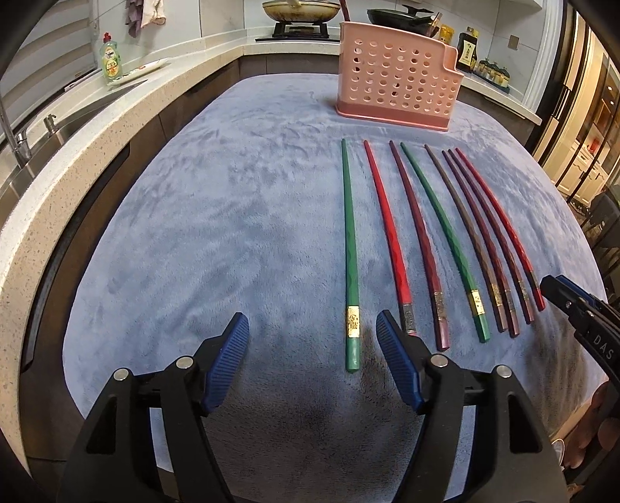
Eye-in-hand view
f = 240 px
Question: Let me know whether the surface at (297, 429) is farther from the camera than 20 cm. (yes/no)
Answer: no

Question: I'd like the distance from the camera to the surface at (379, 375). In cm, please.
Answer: around 11.9 cm

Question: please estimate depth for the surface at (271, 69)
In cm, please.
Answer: around 62.5 cm

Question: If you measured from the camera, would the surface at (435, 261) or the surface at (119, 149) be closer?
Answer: the surface at (435, 261)

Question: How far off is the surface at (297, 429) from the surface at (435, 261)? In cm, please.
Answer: around 14.9 cm

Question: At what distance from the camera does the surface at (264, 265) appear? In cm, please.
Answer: around 15.9 cm

